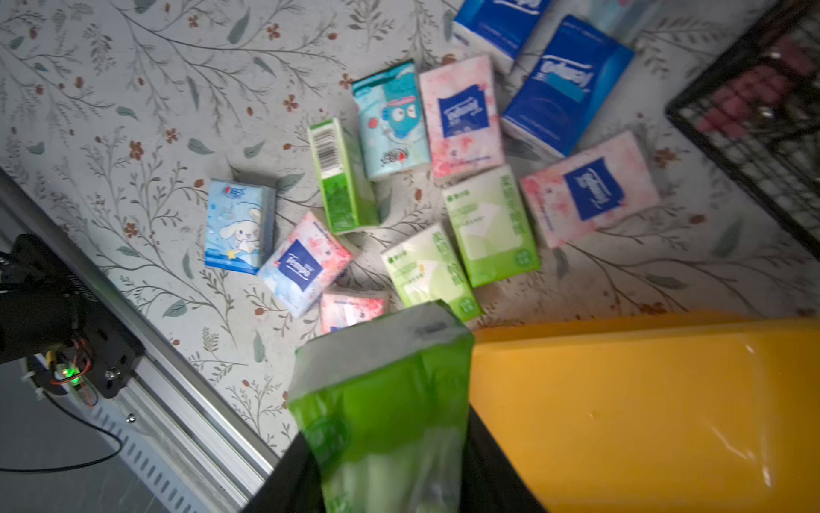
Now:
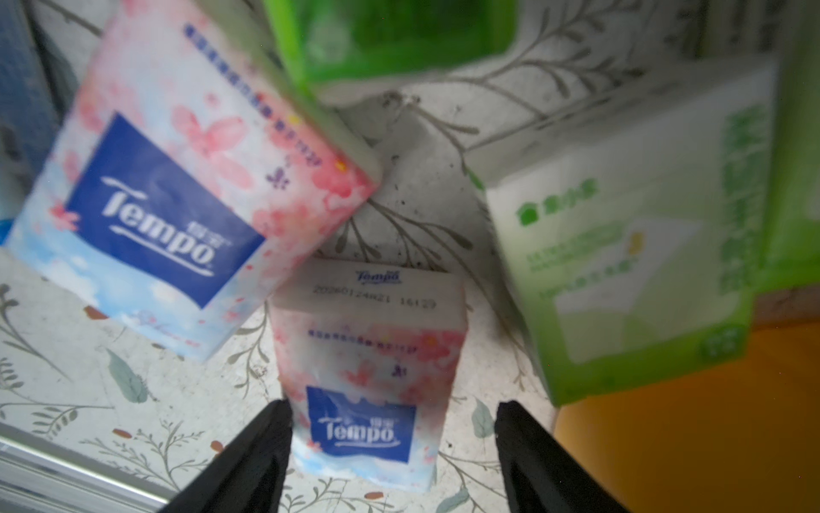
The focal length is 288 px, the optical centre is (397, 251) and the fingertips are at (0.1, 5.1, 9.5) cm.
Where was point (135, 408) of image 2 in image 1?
[256, 366]
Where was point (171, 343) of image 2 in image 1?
[290, 306]
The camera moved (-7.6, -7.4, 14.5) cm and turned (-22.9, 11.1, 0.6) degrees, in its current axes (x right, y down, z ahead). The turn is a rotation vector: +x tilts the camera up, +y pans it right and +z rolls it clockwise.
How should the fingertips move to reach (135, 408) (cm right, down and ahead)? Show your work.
Match in image 1: (256, 366)
Lens distortion: small
Without the rotation = (256, 366) rotated by (22.9, -11.1, -0.6) degrees = (194, 253)
Shift in y = 253 − 408 = -155 px
Pixels from centre = 253 − 251 = 2 px
Depth = (focal length × move down − pixels from centre × move ahead) ÷ shift = (288 × (-7.4) − 2 × 14.5) ÷ (-155) = (-2131.2 − 29) ÷ (-155) = -2160.2 ÷ (-155) = 13.9 cm
Right of the camera ≈ -12.7 cm
Down from the camera ≈ 7.1 cm
Offset = (right, down, depth) − fingertips = (-12.7, 7.1, 13.9) − (0.1, 5.1, 9.5) = (-12.8, 2.0, 4.4) cm
Between the fingers? no
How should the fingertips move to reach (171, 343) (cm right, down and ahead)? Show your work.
Match in image 1: (290, 306)
Lens distortion: small
Without the rotation = (290, 306) rotated by (22.9, -11.1, -0.6) degrees = (220, 190)
Shift in y = 190 − 343 = -153 px
Pixels from centre = 190 − 251 = -61 px
Depth = (focal length × move down − pixels from centre × move ahead) ÷ shift = (288 × (-7.4) − (-61) × 14.5) ÷ (-153) = (-2131.2 − (-884.5)) ÷ (-153) = -1246.7 ÷ (-153) = 8.1 cm
Right of the camera ≈ -6.3 cm
Down from the camera ≈ 2.4 cm
Offset = (right, down, depth) − fingertips = (-6.3, 2.4, 8.1) − (0.1, 5.1, 9.5) = (-6.4, -2.7, -1.4) cm
Between the fingers? no
